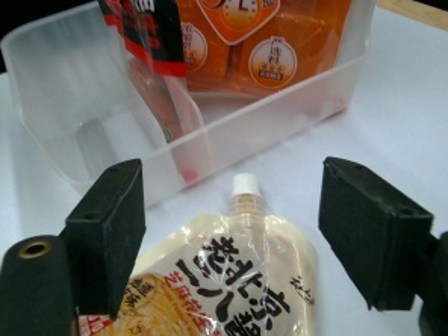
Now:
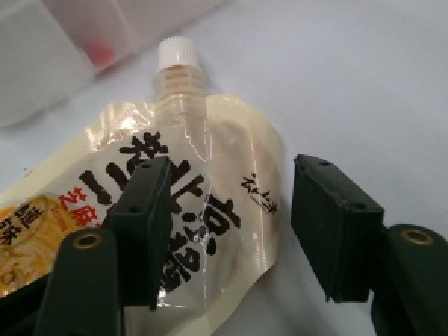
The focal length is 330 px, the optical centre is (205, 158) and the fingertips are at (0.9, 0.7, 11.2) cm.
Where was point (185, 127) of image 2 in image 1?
[250, 237]
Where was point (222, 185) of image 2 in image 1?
[276, 281]
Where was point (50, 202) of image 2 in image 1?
[158, 279]
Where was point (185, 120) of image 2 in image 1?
[250, 232]
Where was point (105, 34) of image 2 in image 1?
[197, 165]
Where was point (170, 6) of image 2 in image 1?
[240, 147]
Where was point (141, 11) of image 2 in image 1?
[222, 152]
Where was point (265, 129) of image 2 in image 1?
[306, 245]
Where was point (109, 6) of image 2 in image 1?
[205, 150]
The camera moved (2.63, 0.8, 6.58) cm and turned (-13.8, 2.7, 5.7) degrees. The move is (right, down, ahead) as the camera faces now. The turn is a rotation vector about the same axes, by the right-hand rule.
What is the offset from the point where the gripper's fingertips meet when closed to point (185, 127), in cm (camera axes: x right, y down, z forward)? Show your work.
In image 1: (250, 237)
Lens distortion: small
With the camera's turn undone = (250, 237) rotated by (13.8, -2.7, -5.7) degrees = (237, 152)
Parallax in x = 237 - 185 = 52 px
Pixels from centre = 237 - 205 = 32 px
Depth = (focal length · move right - pixels from centre · move ahead) / parallax = (330 · 2.63 - 32 · 6.58) / 52 = (867.9 - 210.56) / 52 = 657.34 / 52 = 12.6 cm
Right of the camera = (x - centre x) · depth / focal length = (185 - 205) · 12.6 / 330 = -0.8 cm
Down from the camera = (y - centre y) · depth / focal length = (127 - 158) · 12.6 / 330 = -1.2 cm
Offset = (right, down, depth) - fingertips = (-0.8, -1.2, 12.6) - (0.9, 0.7, 11.2) = (-1.7, -1.9, 1.4) cm
Between the fingers? no
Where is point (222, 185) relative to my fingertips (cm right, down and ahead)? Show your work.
In image 1: (276, 281)
Lens distortion: small
With the camera's turn undone = (276, 281) rotated by (13.8, -2.7, -5.7) degrees = (264, 190)
Parallax in x = 264 - 222 = 42 px
Pixels from centre = 264 - 205 = 59 px
Depth = (focal length · move right - pixels from centre · move ahead) / parallax = (330 · 2.63 - 59 · 6.58) / 42 = (867.9 - 388.22) / 42 = 479.68 / 42 = 11.4 cm
Right of the camera = (x - centre x) · depth / focal length = (222 - 205) · 11.4 / 330 = 0.6 cm
Down from the camera = (y - centre y) · depth / focal length = (185 - 158) · 11.4 / 330 = 0.9 cm
Offset = (right, down, depth) - fingertips = (0.6, 0.9, 11.4) - (0.9, 0.7, 11.2) = (-0.3, 0.2, 0.2) cm
Between the fingers? yes
